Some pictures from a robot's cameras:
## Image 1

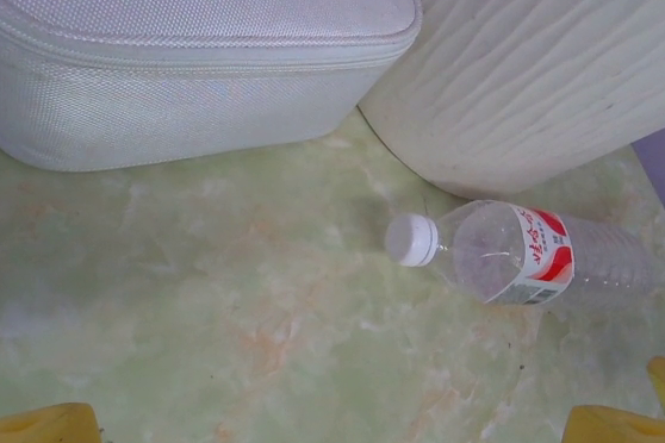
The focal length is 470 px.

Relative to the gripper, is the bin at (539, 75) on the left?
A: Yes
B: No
B
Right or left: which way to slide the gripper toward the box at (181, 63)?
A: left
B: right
A
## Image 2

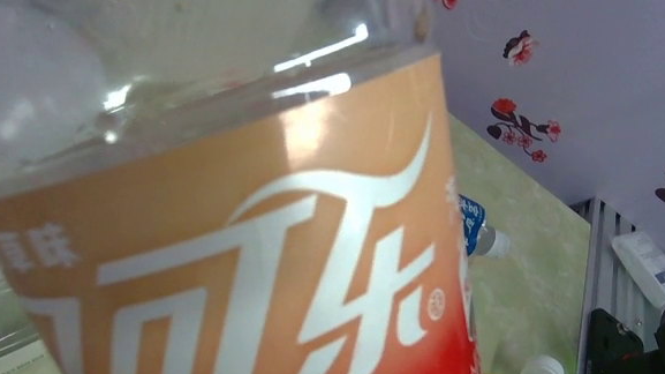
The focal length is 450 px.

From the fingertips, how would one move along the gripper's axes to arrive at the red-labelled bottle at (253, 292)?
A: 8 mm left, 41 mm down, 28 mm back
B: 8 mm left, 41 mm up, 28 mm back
B
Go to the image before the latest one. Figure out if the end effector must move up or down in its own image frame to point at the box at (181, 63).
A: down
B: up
B
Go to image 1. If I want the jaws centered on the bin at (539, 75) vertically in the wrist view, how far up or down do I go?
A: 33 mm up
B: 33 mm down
A
